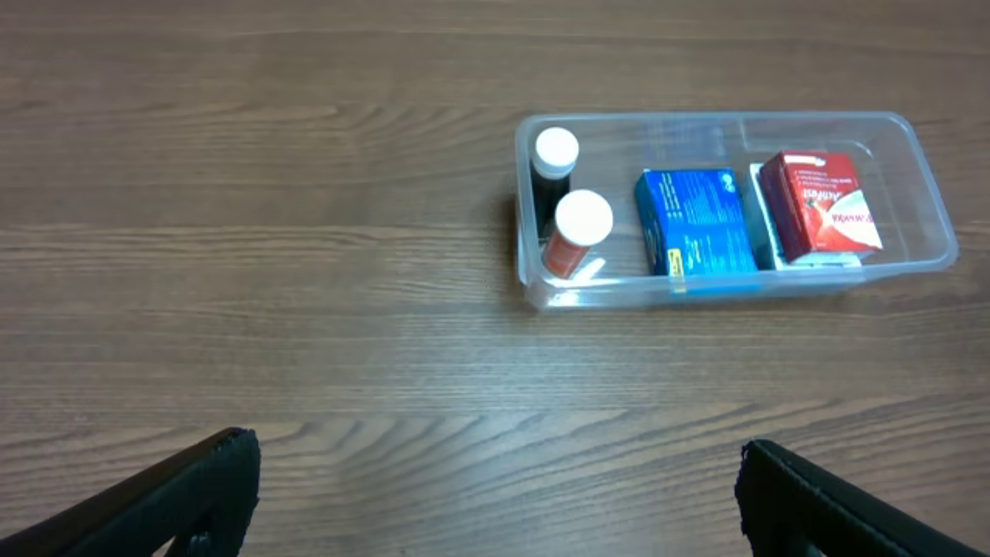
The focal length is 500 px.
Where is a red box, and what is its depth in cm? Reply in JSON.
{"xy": [809, 183], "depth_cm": 39.4}
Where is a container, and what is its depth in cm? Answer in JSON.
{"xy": [661, 140], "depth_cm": 39.7}
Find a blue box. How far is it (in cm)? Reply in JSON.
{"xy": [686, 198], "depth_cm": 42.5}
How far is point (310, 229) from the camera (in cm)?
42.2
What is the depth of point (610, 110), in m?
0.489
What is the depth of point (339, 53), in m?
0.481
